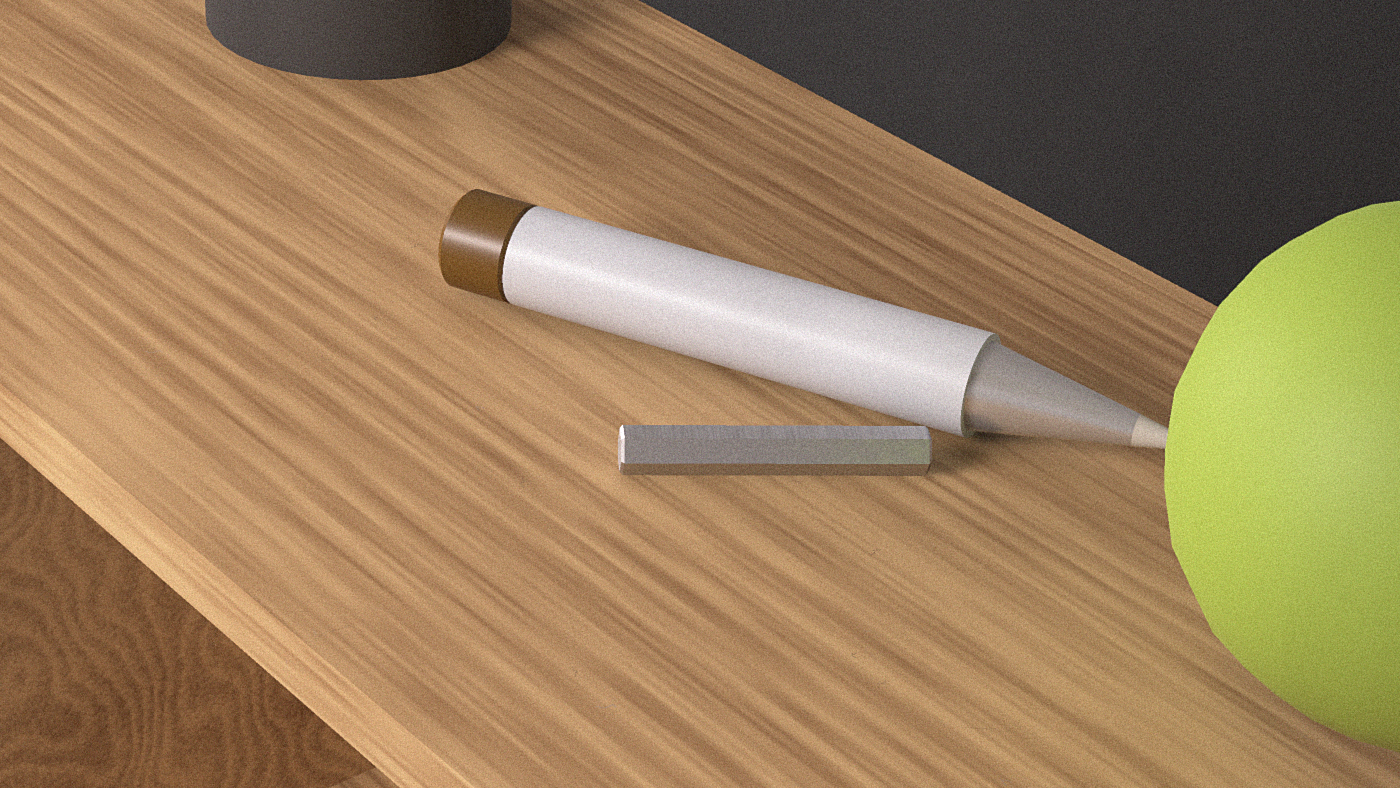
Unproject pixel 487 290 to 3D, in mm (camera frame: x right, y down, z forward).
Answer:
(-34, -17, 473)

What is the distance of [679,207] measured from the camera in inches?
20.18

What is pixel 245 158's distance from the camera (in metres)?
0.519

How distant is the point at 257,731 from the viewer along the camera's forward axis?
2.382 feet

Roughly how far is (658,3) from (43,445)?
0.695 metres

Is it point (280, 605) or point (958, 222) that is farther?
point (958, 222)

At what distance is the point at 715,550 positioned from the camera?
41.9cm

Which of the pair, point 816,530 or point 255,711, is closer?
point 816,530

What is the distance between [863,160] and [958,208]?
2.4 centimetres

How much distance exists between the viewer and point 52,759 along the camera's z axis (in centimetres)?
68.5

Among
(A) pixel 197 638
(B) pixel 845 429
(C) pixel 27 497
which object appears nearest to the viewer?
(B) pixel 845 429

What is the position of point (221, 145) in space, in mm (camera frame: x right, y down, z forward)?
(-86, -45, 523)

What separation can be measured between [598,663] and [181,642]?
323 millimetres

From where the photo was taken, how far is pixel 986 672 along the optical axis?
1.303 ft

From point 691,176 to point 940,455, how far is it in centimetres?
9.9

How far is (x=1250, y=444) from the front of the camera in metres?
0.361

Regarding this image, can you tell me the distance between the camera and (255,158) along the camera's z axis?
1.703 feet
